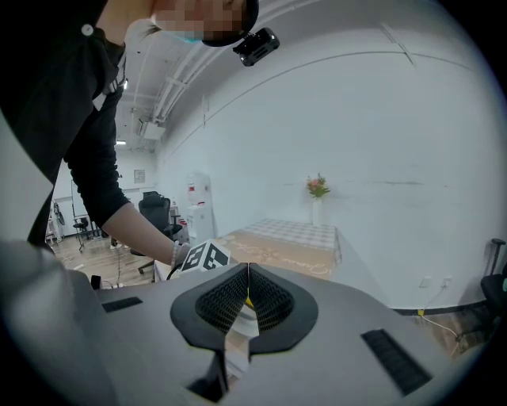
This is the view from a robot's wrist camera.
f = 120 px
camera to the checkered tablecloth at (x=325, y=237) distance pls Maybe 23.1 inches.
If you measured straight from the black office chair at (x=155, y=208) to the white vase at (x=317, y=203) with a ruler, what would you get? Close to 76.7 inches.
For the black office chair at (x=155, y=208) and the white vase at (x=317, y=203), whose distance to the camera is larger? The black office chair is farther.
